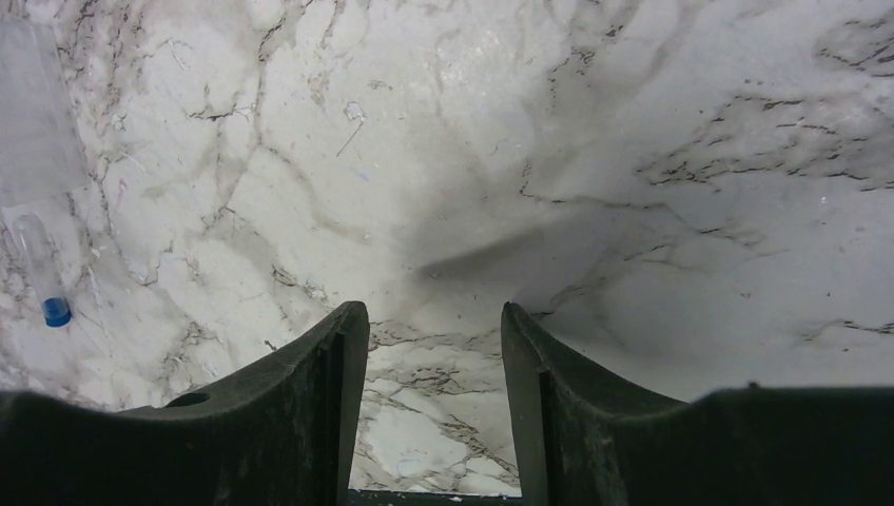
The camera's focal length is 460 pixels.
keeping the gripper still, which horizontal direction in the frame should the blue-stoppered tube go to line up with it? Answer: right
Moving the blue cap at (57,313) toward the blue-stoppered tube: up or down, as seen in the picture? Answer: up
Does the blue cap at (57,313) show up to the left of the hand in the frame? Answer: Yes.
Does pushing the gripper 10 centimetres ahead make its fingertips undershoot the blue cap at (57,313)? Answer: No.
